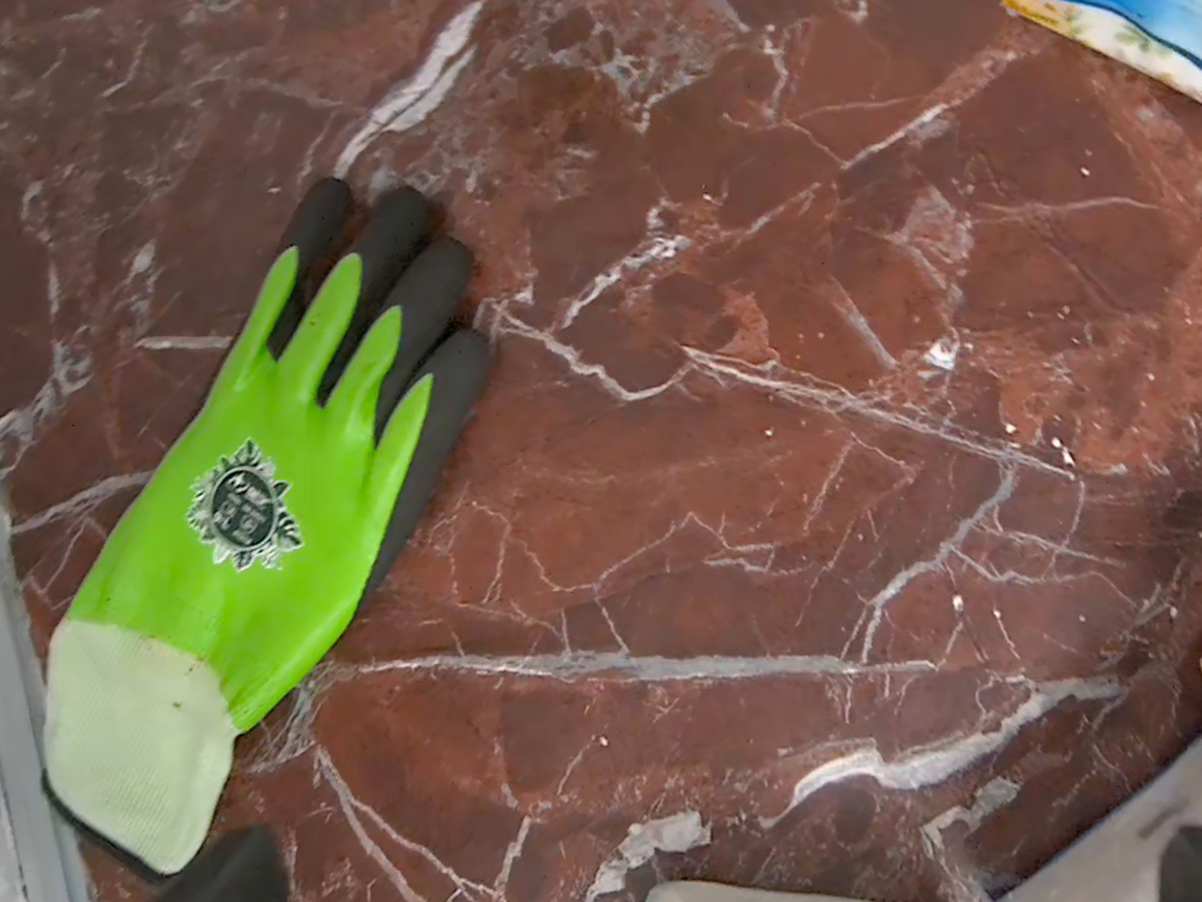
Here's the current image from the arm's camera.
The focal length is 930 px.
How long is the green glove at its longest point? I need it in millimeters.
Approximately 229 millimetres.

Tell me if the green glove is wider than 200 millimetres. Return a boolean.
False

